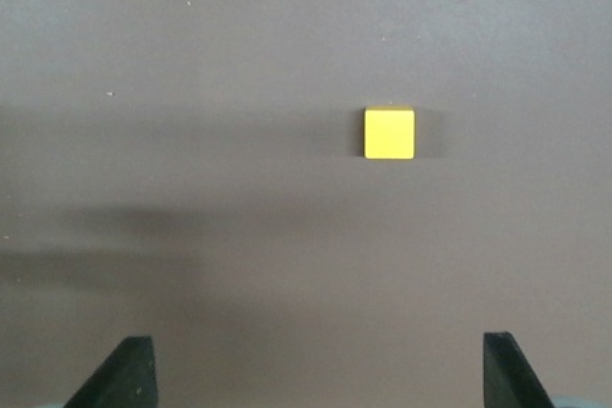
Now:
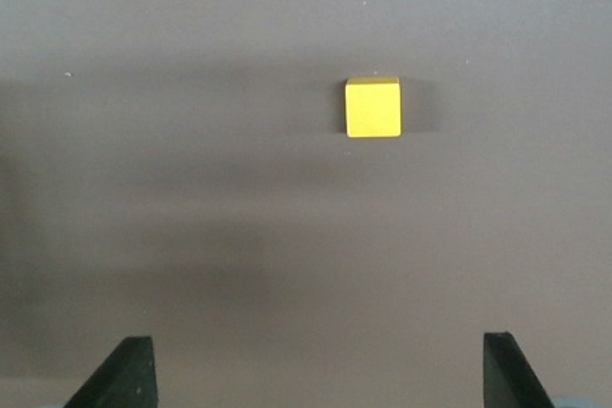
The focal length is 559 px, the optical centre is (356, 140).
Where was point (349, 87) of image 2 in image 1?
[368, 113]
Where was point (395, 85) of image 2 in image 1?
[410, 113]
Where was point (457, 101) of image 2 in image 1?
[464, 130]
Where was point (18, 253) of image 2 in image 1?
[45, 260]
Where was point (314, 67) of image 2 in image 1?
[336, 95]
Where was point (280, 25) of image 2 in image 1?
[307, 56]
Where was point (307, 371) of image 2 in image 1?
[315, 385]
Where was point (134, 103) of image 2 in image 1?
[169, 122]
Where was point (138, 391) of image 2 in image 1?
on the gripper
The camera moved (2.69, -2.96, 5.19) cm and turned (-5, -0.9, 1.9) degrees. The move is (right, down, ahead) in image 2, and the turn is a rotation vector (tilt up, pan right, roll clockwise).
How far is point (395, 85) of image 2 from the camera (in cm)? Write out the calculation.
Match in image 1: (410, 113)
Lens distortion: small
Without the rotation = (410, 113) rotated by (5, 0.9, -1.9) degrees = (418, 62)
Shift in x = 418 - 395 = 23 px
Pixels from centre = 418 - 356 = 62 px
Depth = (focal length * move right - pixels from centre * move ahead) / shift = (559 * 2.69 - 62 * 5.19) / 23 = (1503.71 - 321.78) / 23 = 1181.93 / 23 = 51.4 cm
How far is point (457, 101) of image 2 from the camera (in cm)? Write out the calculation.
Match in image 1: (464, 130)
Lens distortion: small
Without the rotation = (464, 130) rotated by (5, 0.9, -1.9) degrees = (473, 77)
Shift in y = 77 - 101 = -24 px
Pixels from centre = 77 - 140 = -63 px
Depth = (focal length * move down - pixels from centre * move ahead) / shift = (559 * (-2.96) - (-63) * 5.19) / (-24) = (-1654.64 - (-326.97)) / (-24) = -1327.67 / (-24) = 55.3 cm
